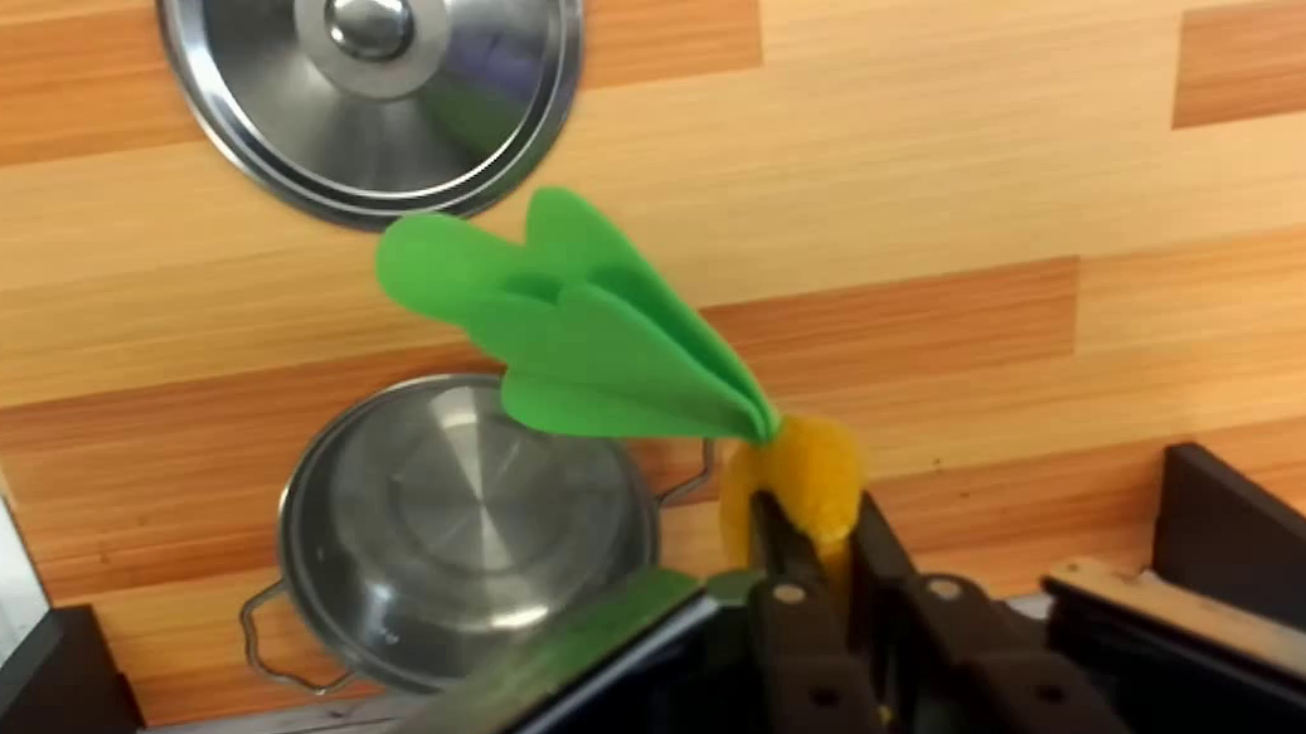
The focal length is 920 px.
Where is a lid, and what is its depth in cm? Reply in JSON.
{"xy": [384, 105], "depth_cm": 22.8}
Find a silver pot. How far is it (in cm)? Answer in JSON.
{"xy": [462, 524], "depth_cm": 26.5}
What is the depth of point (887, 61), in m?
0.233
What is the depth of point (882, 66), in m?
0.234
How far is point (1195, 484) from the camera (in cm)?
26.7
